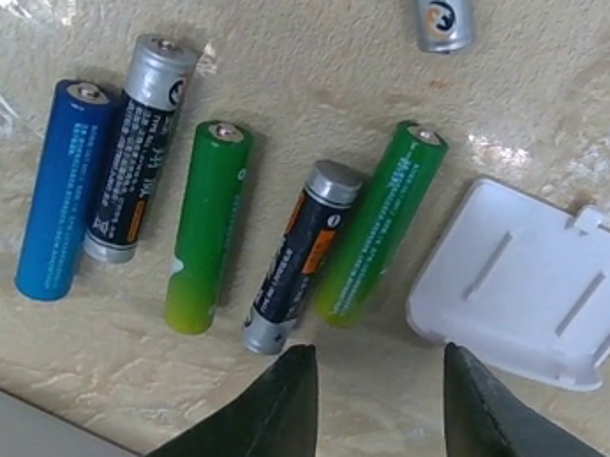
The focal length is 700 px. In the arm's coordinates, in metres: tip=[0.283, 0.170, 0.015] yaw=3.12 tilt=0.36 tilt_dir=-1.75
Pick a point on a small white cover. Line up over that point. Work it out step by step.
Small white cover: pixel (531, 284)
Going straight down, the gripper lands at: (377, 343)
Offset right in the image ≈ 0.033 m
Offset up in the image ≈ 0.016 m
Image right, in the arm's axes = (cos(yaw), sin(yaw)) = (cos(3.12), sin(3.12)) = (-1.000, 0.022)
Image up, in the arm's axes = (-sin(yaw), cos(yaw)) = (-0.022, -1.000)
Move = offset right × image right + offset up × image up = 0.033 × (-1.000, 0.022) + 0.016 × (-0.022, -1.000) = (-0.033, -0.015) m
New position = tip + move = (0.283, 0.170) + (-0.033, -0.015) = (0.250, 0.155) m
Distance to move = √((-0.033)² + (-0.015)²) = 0.036 m
Lined up to begin with (within 0.02 m)? 0.036 ≥ 0.02, so no
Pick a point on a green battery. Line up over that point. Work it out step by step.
Green battery: pixel (362, 256)
Going straight down, the gripper lands at: (377, 343)
Offset right in the image ≈ -0.003 m
Offset up in the image ≈ 0.028 m
Image right, in the arm's axes = (cos(yaw), sin(yaw)) = (cos(3.12), sin(3.12)) = (-1.000, 0.022)
Image up, in the arm's axes = (-sin(yaw), cos(yaw)) = (-0.022, -1.000)
Move = offset right × image right + offset up × image up = -0.003 × (-1.000, 0.022) + 0.028 × (-0.022, -1.000) = (0.002, -0.028) m
New position = tip + move = (0.283, 0.170) + (0.002, -0.028) = (0.285, 0.142) m
Distance to move = √(0.002² + (-0.028)²) = 0.028 m
Lined up to begin with (within 0.02 m)? 0.028 ≥ 0.02, so no
